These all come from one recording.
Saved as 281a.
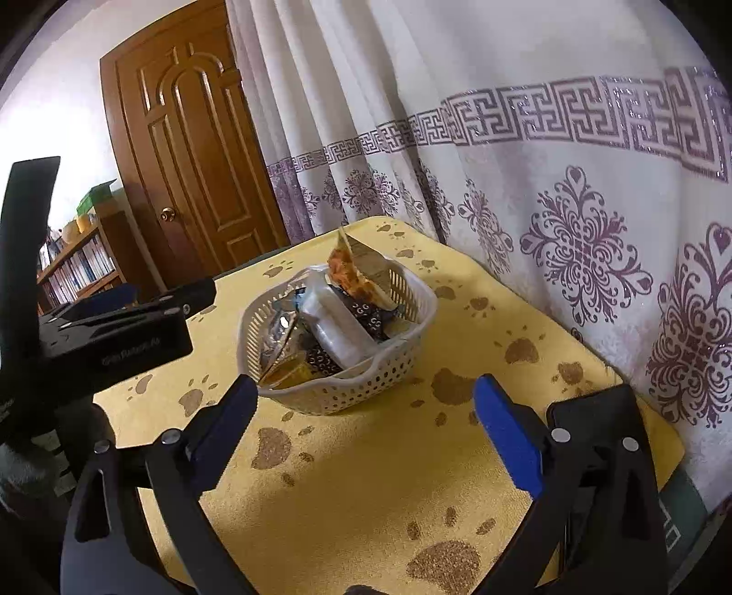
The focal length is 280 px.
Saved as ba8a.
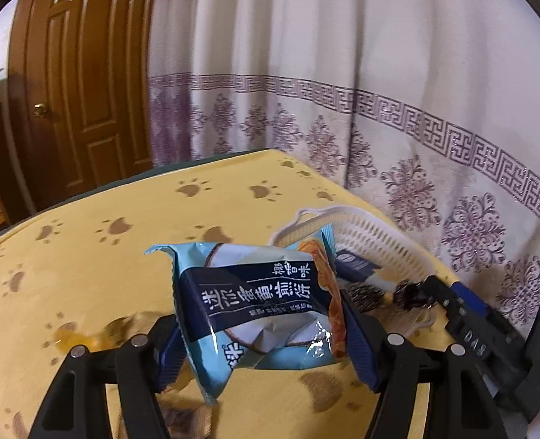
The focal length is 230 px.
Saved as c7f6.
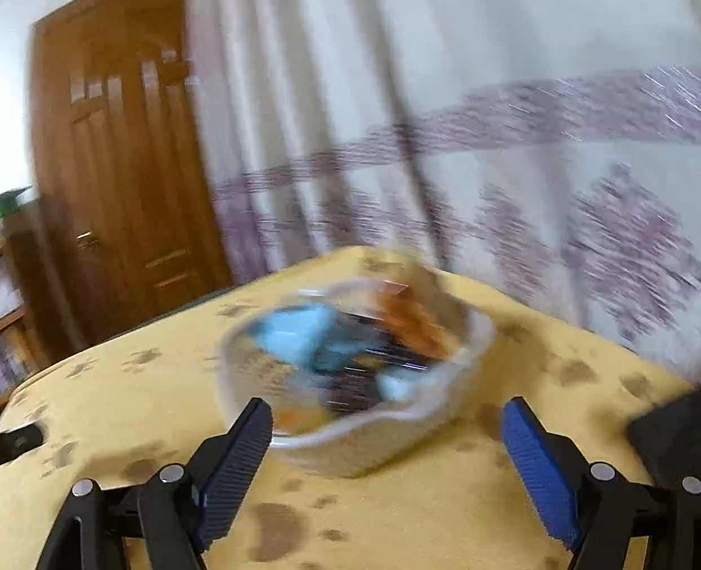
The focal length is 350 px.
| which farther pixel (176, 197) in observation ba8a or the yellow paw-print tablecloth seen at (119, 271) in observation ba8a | Pixel (176, 197) in observation ba8a |
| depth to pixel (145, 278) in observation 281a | 113.5 cm |
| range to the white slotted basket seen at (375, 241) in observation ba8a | 27.8 cm |
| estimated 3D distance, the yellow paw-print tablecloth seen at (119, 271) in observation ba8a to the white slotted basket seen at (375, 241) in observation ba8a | 33.6 cm |
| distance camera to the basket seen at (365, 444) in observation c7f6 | 16.0 cm |
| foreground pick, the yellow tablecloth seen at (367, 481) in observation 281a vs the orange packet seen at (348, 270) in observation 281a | The yellow tablecloth |
